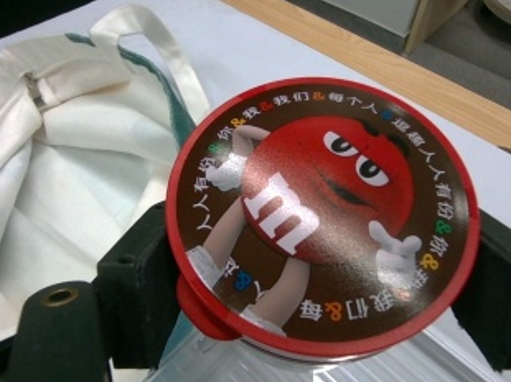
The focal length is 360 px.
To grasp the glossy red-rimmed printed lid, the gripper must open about 6.7 cm.
